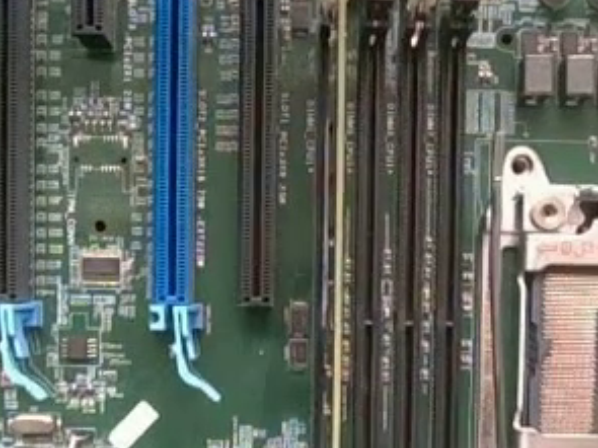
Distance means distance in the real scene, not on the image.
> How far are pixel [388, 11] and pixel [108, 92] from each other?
72 mm
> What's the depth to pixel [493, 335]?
191 mm
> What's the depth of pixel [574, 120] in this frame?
209 mm
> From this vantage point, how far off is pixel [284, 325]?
203 mm
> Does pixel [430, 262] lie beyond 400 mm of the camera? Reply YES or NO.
NO
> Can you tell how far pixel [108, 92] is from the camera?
209 mm
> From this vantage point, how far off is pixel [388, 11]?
195 mm
